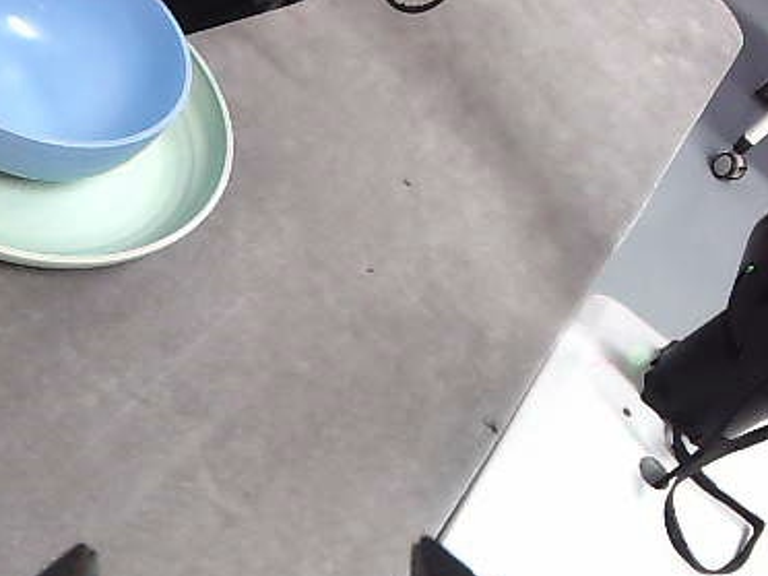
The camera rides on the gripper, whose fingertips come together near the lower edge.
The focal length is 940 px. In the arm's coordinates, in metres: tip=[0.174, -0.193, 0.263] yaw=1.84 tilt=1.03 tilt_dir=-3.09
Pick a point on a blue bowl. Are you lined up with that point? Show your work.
Blue bowl: pixel (46, 62)
Going straight down, the gripper lands: below the picture
Offset right in the picture: about -0.040 m
Offset up in the picture: about 0.353 m
Picture right, in the arm's axes = (cos(yaw), sin(yaw)) = (cos(1.84), sin(1.84)) = (-0.266, 0.964)
Picture up, in the arm's axes = (-sin(yaw), cos(yaw)) = (-0.964, -0.266)
Move = offset right * picture right + offset up * picture up = -0.040 * (-0.266, 0.964) + 0.353 * (-0.964, -0.266) = (-0.330, -0.132) m
Goal = tip + move = (0.174, -0.193) + (-0.330, -0.132) = (-0.156, -0.325) m
Length of the move = sqrt((-0.330)^2 + (-0.132)^2) = 0.355 m
Lined up (within 0.02 m)? 0.355 >= 0.02, so no
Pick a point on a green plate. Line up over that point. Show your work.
Green plate: pixel (124, 213)
Going straight down, the gripper lands: below the picture
Offset right in the picture: about 0.009 m
Offset up in the picture: about 0.274 m
Picture right, in the arm's axes = (cos(yaw), sin(yaw)) = (cos(1.84), sin(1.84)) = (-0.266, 0.964)
Picture up, in the arm's axes = (-sin(yaw), cos(yaw)) = (-0.964, -0.266)
Move = offset right * picture right + offset up * picture up = 0.009 * (-0.266, 0.964) + 0.274 * (-0.964, -0.266) = (-0.267, -0.064) m
Goal = tip + move = (0.174, -0.193) + (-0.267, -0.064) = (-0.093, -0.257) m
Length of the move = sqrt((-0.267)^2 + (-0.064)^2) = 0.275 m
Already lined up (within 0.02 m)? 0.275 >= 0.02, so no
